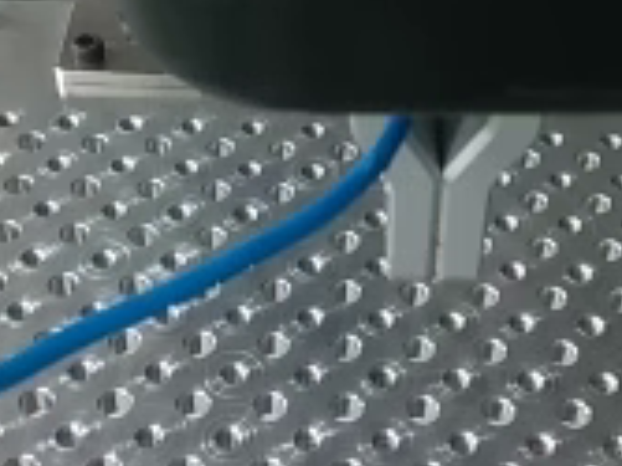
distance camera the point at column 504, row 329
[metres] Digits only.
0.32
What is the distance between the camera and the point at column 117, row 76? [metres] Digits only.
0.38
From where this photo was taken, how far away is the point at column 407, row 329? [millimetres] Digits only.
315
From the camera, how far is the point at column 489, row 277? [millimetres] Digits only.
330
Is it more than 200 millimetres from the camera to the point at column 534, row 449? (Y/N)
Y
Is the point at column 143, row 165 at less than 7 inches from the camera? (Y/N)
N
